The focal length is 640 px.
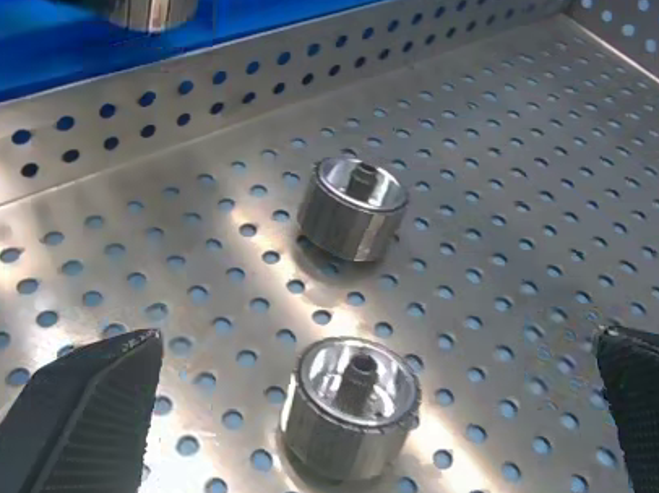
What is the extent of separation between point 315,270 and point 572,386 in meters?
0.102

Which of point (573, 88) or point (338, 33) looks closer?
point (338, 33)

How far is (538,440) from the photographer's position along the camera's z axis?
0.214 m

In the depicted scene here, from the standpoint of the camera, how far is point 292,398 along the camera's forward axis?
18.2 cm

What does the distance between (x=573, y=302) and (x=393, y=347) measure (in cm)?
8.2

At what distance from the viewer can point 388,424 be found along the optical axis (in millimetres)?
171

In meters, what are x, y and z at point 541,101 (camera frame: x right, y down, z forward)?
(0.111, -0.076, 0.346)

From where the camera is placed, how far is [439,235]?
26.7cm

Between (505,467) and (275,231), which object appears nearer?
(505,467)

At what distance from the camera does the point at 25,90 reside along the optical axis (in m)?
0.219

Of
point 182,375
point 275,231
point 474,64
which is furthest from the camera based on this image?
point 474,64

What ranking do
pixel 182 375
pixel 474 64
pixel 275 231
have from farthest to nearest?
pixel 474 64
pixel 275 231
pixel 182 375

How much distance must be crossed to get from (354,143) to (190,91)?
0.257 feet

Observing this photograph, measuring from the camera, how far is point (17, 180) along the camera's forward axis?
0.228m

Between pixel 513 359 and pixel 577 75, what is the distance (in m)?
0.206

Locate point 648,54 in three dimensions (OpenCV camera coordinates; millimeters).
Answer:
(184, -111, 381)

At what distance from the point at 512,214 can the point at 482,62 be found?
11.4 centimetres

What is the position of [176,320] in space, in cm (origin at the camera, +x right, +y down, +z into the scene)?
(-5.2, 2.5, 21.5)

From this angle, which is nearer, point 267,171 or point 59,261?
point 59,261

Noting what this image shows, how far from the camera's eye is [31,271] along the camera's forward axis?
0.215 m

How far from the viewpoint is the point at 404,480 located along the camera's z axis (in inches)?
7.68

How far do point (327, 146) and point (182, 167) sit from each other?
0.066 meters

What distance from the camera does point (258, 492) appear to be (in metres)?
0.182
